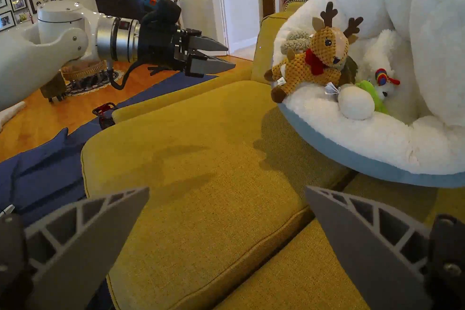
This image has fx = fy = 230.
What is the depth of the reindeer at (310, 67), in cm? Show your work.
Real span ≈ 20.6 cm
Edge pixels: (280, 102), (354, 18)
Apparent span = √((354 − 280)² + (102 − 18)²) = 112 px
Distance from the camera = focal length × real span / apparent span = 230 × 20.6 / 112 = 42.3 cm
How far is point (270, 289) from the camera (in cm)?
28.2
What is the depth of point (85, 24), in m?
0.34
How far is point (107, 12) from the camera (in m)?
4.10
